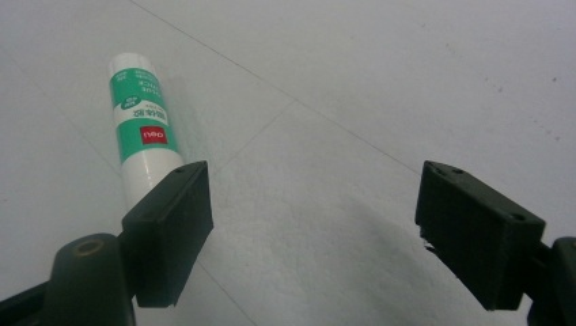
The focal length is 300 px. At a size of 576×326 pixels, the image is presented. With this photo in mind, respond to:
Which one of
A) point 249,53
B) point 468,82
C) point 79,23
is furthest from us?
point 79,23

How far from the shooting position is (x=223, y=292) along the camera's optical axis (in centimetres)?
11.7

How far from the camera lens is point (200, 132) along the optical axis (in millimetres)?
159

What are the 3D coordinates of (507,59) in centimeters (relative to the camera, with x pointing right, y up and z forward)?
(12.7, 6.0, 16.9)

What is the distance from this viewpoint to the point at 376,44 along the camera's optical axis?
18.3 centimetres

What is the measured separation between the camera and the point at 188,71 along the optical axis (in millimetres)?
184

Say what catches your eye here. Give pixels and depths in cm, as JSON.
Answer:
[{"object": "worktop", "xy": [408, 82], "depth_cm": 16.6}, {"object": "glue stick", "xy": [141, 125], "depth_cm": 13.1}]

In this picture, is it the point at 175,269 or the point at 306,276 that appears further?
the point at 306,276

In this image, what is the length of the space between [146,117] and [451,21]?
19.2 centimetres

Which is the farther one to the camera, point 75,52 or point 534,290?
point 75,52

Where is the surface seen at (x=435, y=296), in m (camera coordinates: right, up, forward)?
(0.056, -0.051, 0.111)

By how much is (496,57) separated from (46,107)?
0.885 ft

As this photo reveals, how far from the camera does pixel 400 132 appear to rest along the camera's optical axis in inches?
5.87

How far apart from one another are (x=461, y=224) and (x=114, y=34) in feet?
0.794

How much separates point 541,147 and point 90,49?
0.906 ft

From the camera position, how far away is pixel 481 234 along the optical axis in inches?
2.73

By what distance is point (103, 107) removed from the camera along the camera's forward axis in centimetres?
17.5

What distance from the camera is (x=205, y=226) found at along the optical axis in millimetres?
92
